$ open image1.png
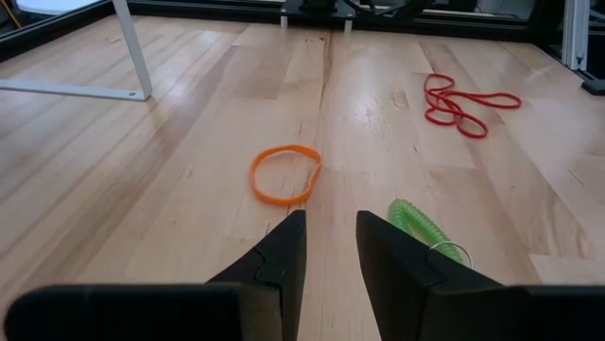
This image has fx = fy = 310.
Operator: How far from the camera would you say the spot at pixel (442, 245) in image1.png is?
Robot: about 18.2 centimetres
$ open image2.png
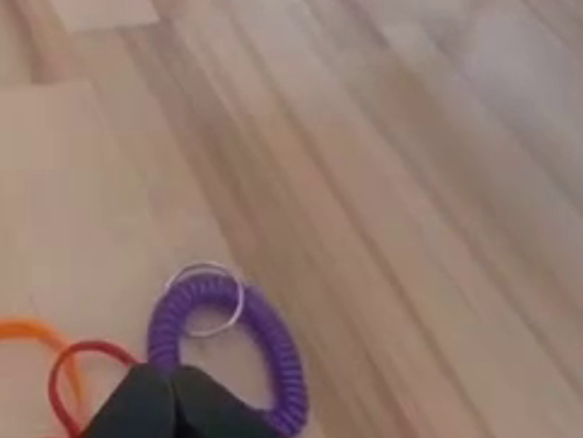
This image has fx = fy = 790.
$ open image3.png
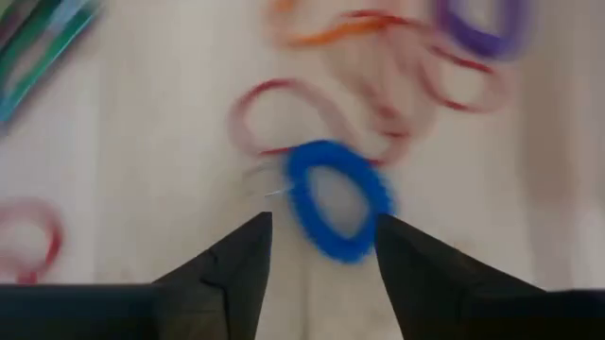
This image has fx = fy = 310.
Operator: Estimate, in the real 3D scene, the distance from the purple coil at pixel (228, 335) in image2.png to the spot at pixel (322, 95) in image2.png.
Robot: about 12.5 centimetres
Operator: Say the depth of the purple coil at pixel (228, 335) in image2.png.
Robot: about 24.1 centimetres
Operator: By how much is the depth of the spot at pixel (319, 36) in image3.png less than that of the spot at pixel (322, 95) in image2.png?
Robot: 18.2 centimetres
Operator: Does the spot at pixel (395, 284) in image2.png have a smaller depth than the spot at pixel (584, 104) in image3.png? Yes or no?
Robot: no
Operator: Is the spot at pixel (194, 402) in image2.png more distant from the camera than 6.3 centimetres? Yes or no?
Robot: yes
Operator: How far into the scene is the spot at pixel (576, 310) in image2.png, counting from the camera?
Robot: about 29.8 centimetres
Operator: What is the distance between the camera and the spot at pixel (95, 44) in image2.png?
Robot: about 30.3 centimetres
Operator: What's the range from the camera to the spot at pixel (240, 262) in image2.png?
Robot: about 26.1 centimetres
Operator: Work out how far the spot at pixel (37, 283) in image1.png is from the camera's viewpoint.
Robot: about 15.9 centimetres
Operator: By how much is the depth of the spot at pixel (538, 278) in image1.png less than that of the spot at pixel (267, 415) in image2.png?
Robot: 5.6 centimetres
